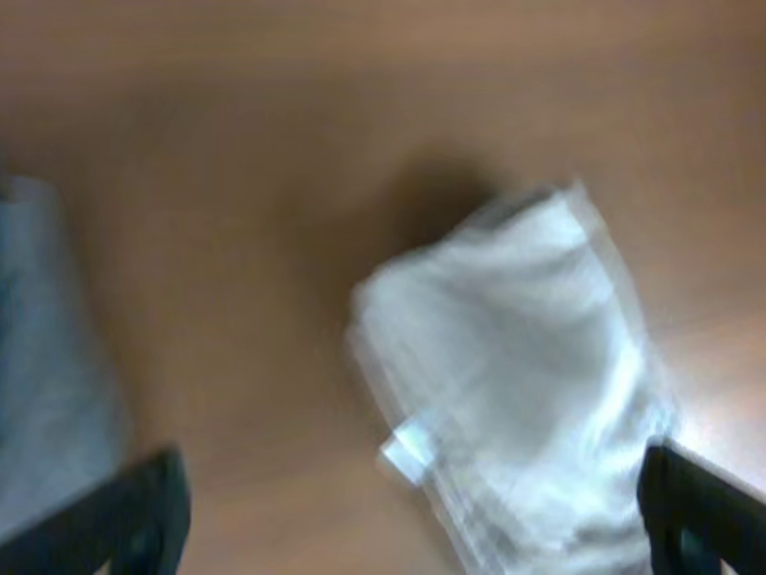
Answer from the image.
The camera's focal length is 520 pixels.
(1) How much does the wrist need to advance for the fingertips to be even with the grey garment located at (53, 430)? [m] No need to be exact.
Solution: 0.14 metres
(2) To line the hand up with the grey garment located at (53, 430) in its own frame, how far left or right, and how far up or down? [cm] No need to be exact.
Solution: 19 centimetres to the left and 11 centimetres down
